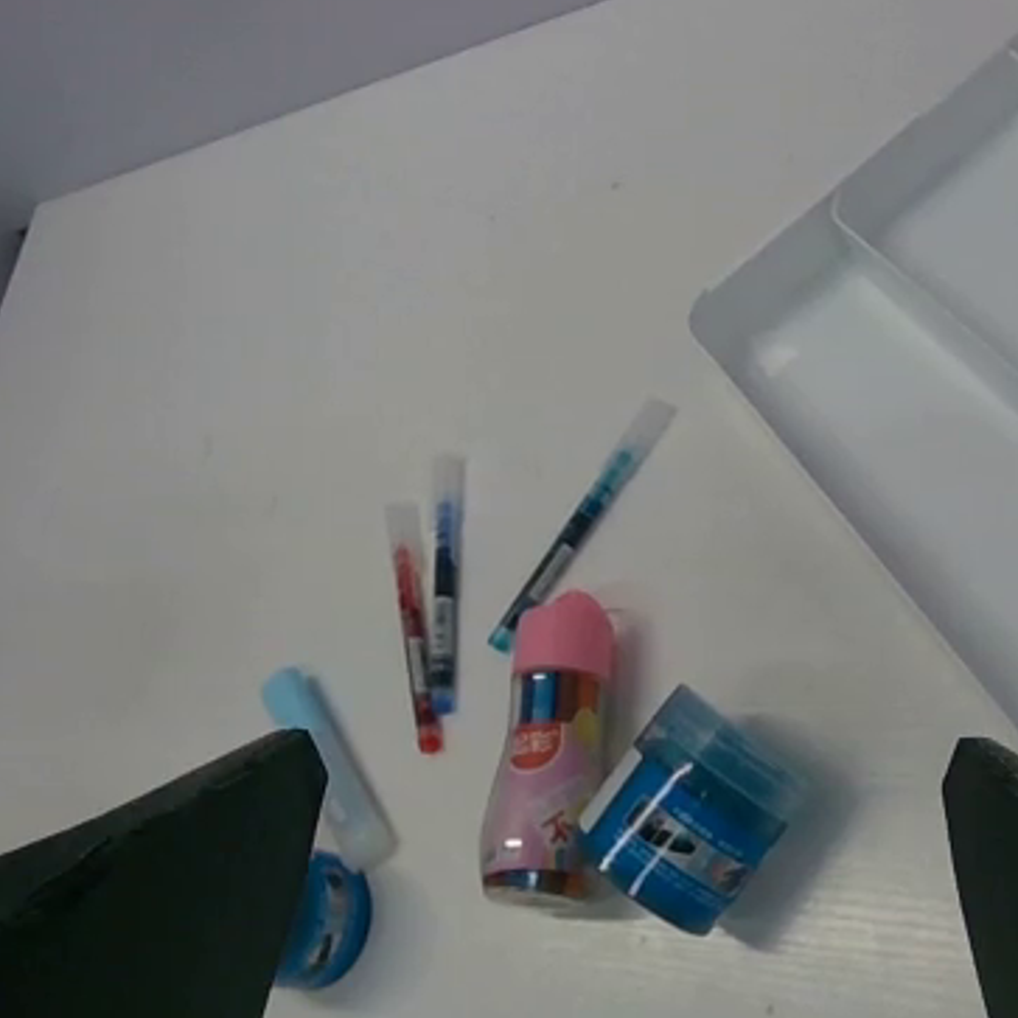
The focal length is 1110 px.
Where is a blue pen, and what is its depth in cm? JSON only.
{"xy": [654, 416], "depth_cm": 52.6}
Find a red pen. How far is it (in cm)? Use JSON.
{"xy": [405, 517], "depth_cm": 57.9}
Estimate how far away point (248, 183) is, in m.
0.760
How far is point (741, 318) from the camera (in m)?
0.501
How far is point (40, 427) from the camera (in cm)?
77.7
